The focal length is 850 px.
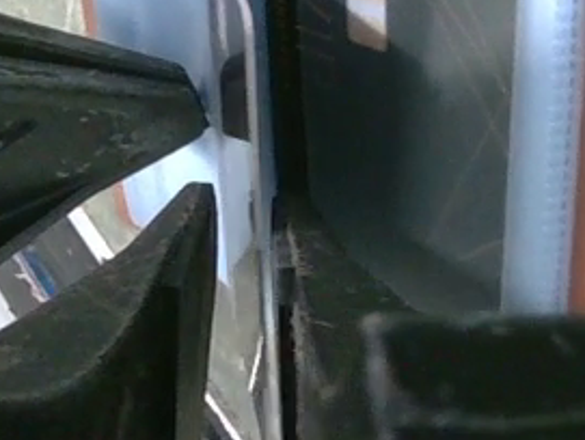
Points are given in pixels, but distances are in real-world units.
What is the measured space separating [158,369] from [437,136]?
5.0 centimetres

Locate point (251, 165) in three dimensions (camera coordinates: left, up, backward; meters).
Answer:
(0.008, 0.011, -0.164)

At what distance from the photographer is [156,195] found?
22.0cm

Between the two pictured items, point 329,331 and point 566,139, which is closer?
point 329,331

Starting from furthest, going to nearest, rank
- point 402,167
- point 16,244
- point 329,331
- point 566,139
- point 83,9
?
point 83,9 → point 16,244 → point 402,167 → point 566,139 → point 329,331

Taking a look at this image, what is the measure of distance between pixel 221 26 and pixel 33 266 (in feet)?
0.70

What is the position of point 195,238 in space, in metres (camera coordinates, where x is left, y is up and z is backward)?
(0.015, -0.003, -0.132)

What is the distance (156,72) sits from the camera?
0.17 metres

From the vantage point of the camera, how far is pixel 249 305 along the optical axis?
212 mm

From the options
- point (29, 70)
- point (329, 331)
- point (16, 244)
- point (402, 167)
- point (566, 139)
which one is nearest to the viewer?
point (329, 331)

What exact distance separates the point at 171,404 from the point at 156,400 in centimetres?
1.2

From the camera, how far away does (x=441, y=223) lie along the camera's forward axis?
0.13 meters

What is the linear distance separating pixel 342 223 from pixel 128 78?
0.06 metres

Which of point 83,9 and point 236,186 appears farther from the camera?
point 83,9

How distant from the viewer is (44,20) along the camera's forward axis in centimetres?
25.8

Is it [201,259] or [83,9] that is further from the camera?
[83,9]

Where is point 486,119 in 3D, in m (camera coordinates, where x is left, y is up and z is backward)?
(-0.026, 0.014, -0.113)

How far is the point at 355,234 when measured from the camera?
147 mm

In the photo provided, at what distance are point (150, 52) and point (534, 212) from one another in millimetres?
103

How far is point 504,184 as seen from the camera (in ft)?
0.38

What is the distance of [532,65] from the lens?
10.4 centimetres

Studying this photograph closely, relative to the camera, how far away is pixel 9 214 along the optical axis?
17.9cm

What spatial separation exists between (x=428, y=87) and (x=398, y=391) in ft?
0.29
